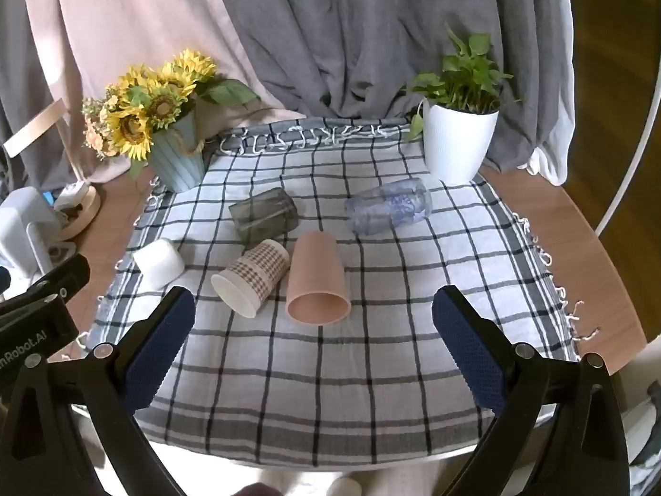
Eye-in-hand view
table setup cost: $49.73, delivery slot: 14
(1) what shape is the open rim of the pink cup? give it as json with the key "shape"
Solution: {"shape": "round"}
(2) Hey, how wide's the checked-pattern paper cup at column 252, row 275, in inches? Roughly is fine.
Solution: Side to side, the width of the checked-pattern paper cup at column 252, row 275 is about 2 in.
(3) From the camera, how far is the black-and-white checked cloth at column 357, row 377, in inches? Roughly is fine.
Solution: The black-and-white checked cloth at column 357, row 377 sits 11 in from the camera.
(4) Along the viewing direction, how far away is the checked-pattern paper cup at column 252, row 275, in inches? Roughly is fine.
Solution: The checked-pattern paper cup at column 252, row 275 is at a depth of 13 in.
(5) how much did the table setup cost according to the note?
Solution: the table setup cost $49.73.
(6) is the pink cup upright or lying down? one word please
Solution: lying
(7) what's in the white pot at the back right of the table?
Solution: a leafy green plant
